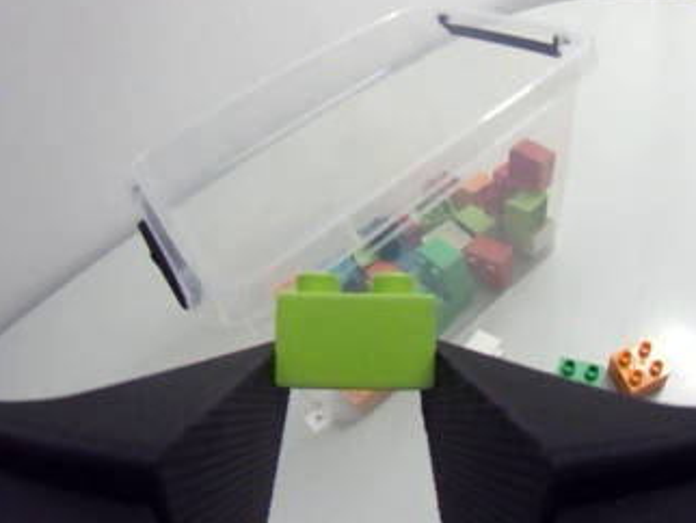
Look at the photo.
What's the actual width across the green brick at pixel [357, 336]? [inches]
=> About 0.8 inches.
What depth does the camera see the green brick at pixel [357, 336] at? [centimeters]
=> About 9.7 centimeters.
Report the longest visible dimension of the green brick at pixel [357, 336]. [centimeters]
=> About 3.2 centimeters.
